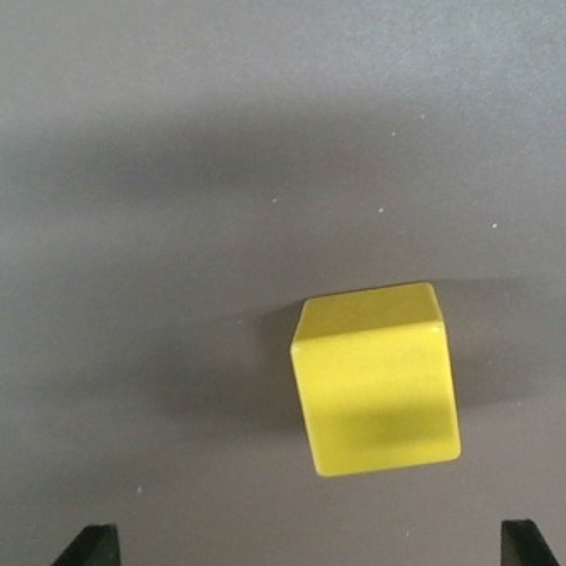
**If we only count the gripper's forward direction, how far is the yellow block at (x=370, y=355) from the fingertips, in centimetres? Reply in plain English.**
The along-axis distance from the fingertips to the yellow block at (x=370, y=355) works out to 4.8cm.

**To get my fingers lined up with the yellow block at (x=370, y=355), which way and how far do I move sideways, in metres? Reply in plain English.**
I need to move sideways to line up with the yellow block at (x=370, y=355), and the move is 0.017m to the right.

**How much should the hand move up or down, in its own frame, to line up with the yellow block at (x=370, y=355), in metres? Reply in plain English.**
The up/down offset of the yellow block at (x=370, y=355) from the tool axis, in the gripper's frame, is 0.036m up.

